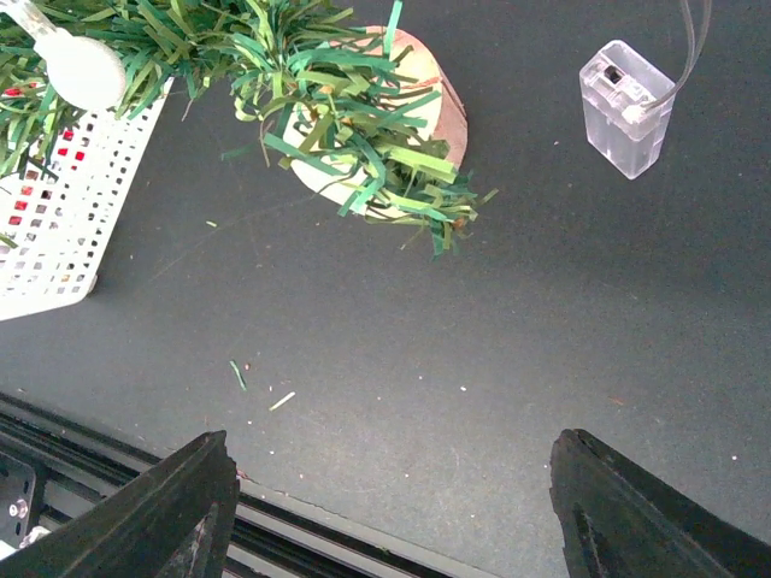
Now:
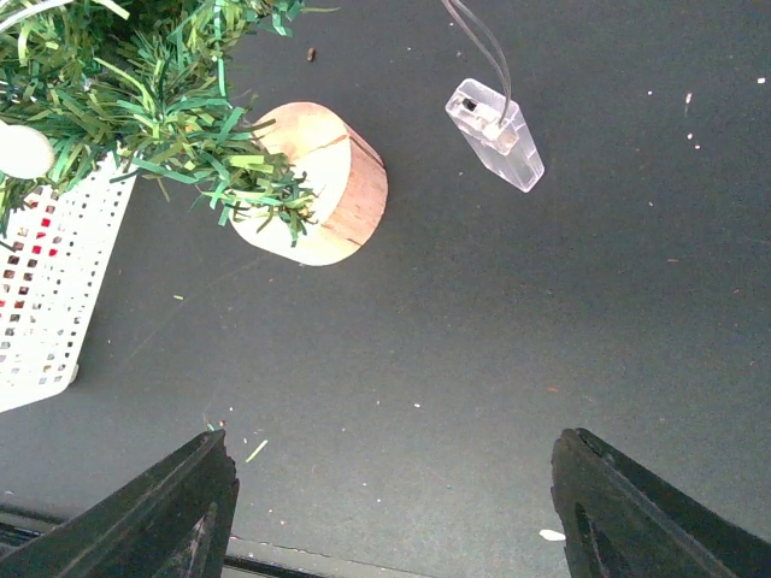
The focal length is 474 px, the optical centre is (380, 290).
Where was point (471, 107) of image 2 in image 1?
[614, 79]
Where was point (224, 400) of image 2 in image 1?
[252, 343]
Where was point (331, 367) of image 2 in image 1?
[374, 331]
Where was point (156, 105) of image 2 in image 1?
[274, 40]
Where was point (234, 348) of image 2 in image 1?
[268, 290]
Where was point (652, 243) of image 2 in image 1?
[768, 266]
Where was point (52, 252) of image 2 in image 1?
[79, 154]
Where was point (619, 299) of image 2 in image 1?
[714, 320]
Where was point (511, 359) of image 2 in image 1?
[576, 361]
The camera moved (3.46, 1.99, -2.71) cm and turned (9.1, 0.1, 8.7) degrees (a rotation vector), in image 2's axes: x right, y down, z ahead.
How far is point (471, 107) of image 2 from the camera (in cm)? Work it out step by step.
Same point in image 1: (614, 79)
Lens distortion: small
Corrected for the turn = (614, 79) rotated by (-9.1, -0.1, -8.7) degrees = (572, 134)
Parallax in x = 572 - 471 = 101 px
Pixels from centre = 572 - 380 = 192 px
Depth = (focal length * move right - pixels from centre * move ahead) / parallax = (474 * 3.46 - 192 * (-2.71)) / 101 = (1640.04 - (-520.32)) / 101 = 2160.36 / 101 = 21.4 cm
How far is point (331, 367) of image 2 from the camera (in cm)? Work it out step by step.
Same point in image 1: (374, 331)
Lens distortion: small
Corrected for the turn = (374, 331) rotated by (-9.1, -0.1, -8.7) degrees = (385, 409)
Parallax in x = 385 - 331 = 54 px
Pixels from centre = 385 - 380 = 5 px
Depth = (focal length * move right - pixels from centre * move ahead) / parallax = (474 * 3.46 - 5 * (-2.71)) / 54 = (1640.04 - (-13.55)) / 54 = 1653.59 / 54 = 30.6 cm
